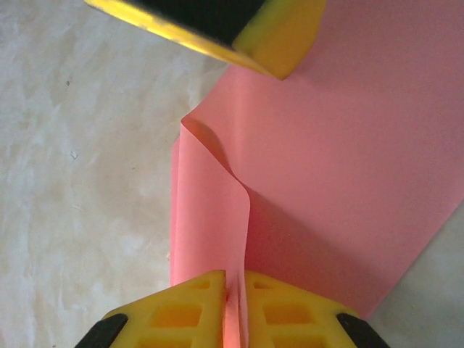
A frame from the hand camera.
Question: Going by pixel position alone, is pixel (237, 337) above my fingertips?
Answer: No.

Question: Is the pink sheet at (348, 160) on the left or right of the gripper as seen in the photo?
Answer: Hmm, right.

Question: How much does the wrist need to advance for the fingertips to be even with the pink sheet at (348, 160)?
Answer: The pink sheet at (348, 160) is 1.7 cm ahead.

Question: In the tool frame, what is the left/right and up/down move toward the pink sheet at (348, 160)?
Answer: It's 3.7 cm to the right and 3.7 cm up.

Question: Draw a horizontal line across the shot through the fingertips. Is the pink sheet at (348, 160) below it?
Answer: No.

